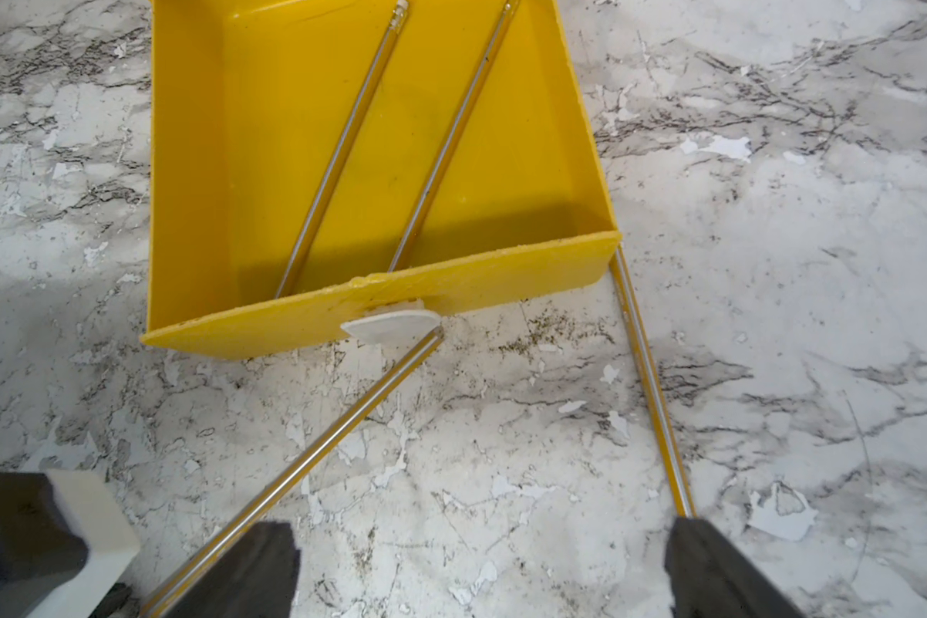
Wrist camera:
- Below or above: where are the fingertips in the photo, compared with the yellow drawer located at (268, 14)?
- Below
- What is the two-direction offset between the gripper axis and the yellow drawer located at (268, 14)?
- Left 12 centimetres; up 7 centimetres
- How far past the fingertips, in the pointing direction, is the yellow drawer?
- About 27 centimetres
